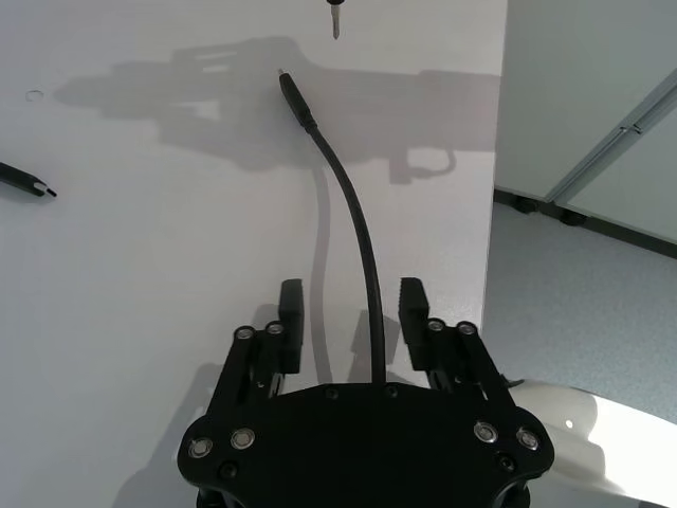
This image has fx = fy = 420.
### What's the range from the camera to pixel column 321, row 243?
Close to 20.0 centimeters.

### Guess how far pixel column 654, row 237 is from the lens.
Depth: 131.5 centimeters.

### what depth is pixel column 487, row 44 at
Depth: 29.9 centimeters.

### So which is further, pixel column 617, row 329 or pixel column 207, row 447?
Pixel column 617, row 329, it's more distant.

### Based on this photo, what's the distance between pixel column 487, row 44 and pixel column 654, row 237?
Around 136.3 centimeters, point to point.

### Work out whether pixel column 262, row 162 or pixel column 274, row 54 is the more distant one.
Pixel column 274, row 54 is the more distant one.

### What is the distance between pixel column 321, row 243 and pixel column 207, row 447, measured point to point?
~11.6 centimeters

